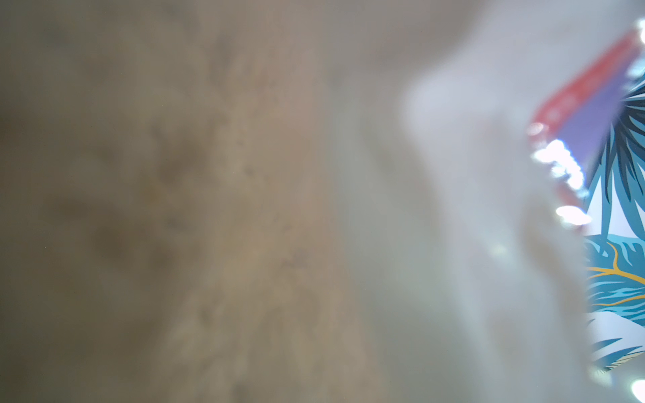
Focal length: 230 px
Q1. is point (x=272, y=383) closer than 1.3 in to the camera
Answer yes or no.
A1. no

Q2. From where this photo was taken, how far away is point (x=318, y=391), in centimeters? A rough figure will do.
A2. 8 cm from the camera.

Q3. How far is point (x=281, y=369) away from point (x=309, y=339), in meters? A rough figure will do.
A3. Best guess: 0.02 m.

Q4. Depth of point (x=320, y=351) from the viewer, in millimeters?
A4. 91 mm from the camera.

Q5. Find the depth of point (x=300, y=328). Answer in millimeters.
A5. I'd estimate 97 mm.

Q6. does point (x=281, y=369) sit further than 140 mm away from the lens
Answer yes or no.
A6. no

